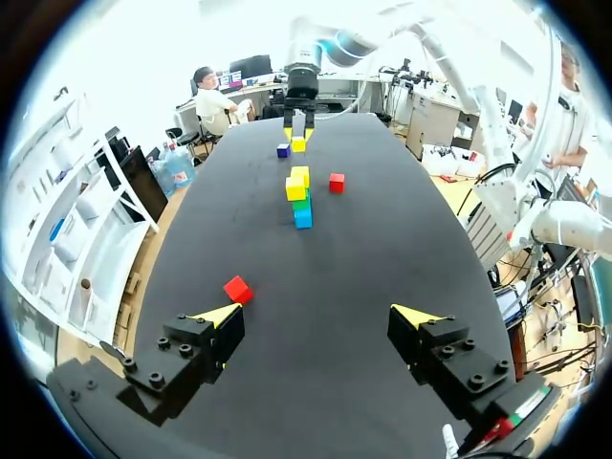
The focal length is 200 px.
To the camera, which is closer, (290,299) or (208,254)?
(290,299)

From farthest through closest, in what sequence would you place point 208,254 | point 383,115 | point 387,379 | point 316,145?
point 383,115 > point 316,145 > point 208,254 > point 387,379

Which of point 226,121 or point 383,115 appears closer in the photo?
point 226,121

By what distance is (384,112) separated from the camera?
2414mm

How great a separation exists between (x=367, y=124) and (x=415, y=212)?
0.519 metres

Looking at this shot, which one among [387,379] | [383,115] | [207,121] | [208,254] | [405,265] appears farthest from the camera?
[383,115]

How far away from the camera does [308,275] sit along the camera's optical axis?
1.039 ft

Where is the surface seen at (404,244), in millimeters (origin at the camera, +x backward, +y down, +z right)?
(-346, 18, 165)

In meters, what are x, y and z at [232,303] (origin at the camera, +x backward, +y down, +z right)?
(-0.286, 0.109, -0.130)

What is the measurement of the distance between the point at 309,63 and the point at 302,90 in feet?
0.290

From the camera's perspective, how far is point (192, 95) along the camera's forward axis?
7.300 ft

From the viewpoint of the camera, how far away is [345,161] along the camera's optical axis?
0.530m

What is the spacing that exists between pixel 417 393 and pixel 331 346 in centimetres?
14.7

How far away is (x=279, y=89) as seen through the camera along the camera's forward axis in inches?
80.54

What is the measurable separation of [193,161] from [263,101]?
128.3 centimetres

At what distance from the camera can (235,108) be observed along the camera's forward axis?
1681 mm

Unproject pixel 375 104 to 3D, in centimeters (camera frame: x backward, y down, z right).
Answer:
(-253.5, -199.1, 92.1)

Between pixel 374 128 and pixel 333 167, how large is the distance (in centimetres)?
35.9

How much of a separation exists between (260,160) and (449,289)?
1.889 ft

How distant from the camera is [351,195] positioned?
0.437 meters

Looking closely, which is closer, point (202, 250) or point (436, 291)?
point (436, 291)

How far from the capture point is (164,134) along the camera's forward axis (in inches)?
70.69

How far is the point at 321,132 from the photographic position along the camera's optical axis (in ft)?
2.197
